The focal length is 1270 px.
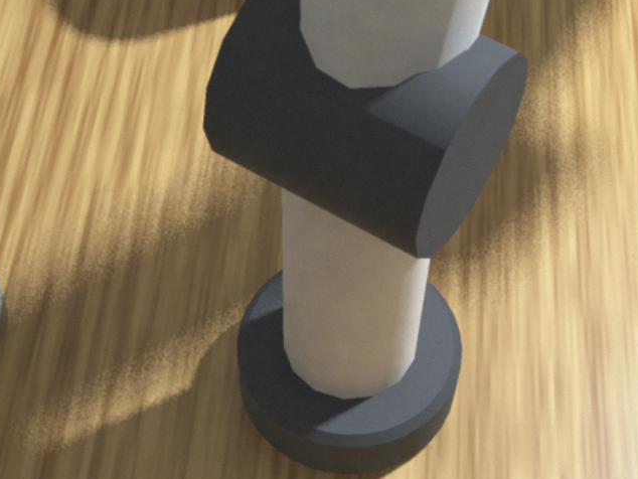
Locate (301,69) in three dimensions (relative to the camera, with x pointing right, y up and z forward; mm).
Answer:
(-6, 53, 401)

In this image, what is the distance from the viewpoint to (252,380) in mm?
552

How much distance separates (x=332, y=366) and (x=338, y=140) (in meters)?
0.153

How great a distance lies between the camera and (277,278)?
1.907ft

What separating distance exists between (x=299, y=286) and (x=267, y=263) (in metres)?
0.136

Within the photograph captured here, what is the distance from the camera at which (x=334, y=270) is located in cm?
46.8

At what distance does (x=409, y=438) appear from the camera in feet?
1.793

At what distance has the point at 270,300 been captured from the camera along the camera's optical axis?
57.4 cm

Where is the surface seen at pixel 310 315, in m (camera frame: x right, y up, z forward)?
(-0.003, -0.030, 0.503)

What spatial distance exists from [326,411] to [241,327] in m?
0.057

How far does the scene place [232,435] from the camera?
0.575m

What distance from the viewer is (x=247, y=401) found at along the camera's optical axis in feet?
1.855

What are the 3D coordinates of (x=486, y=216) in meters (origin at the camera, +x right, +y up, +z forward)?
(0.085, 0.012, 0.646)

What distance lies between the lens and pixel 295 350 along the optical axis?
0.538 metres

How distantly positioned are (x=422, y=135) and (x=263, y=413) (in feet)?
0.661

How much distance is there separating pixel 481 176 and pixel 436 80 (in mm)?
64

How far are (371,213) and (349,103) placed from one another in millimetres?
37

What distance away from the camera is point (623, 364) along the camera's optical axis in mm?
598
